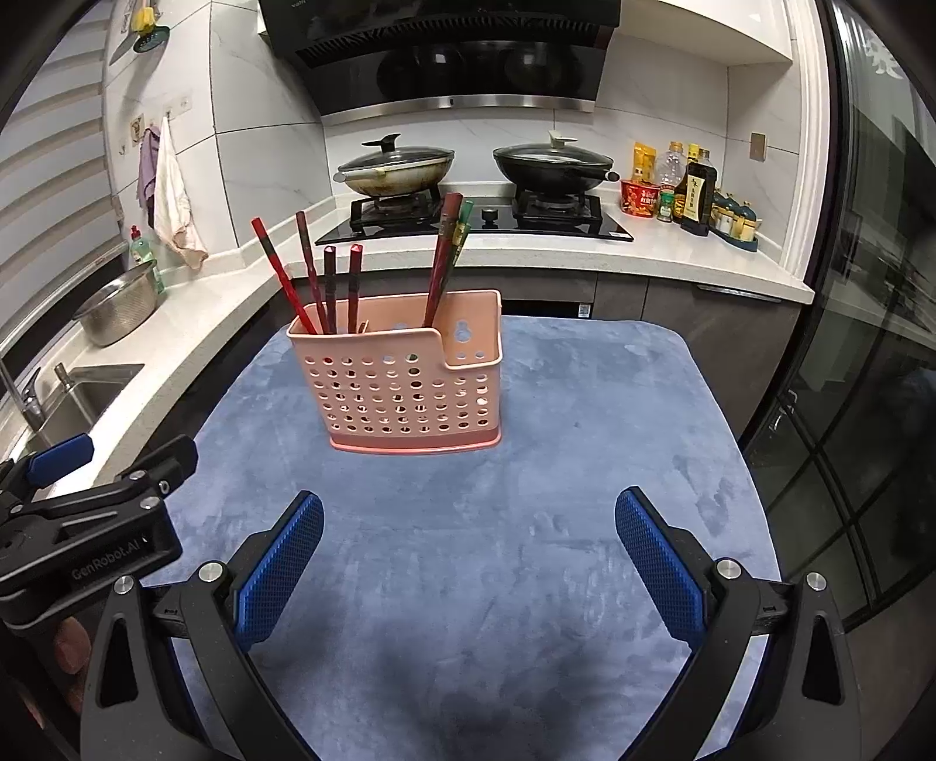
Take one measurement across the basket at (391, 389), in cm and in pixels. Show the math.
Real span: about 15.9 cm
Edges: (392, 295), (402, 453)
Span in pixels = sqrt((402 - 392)^2 + (453 - 295)^2) = 158 px
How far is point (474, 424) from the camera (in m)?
0.35
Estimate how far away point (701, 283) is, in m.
0.66
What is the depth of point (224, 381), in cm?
53.7
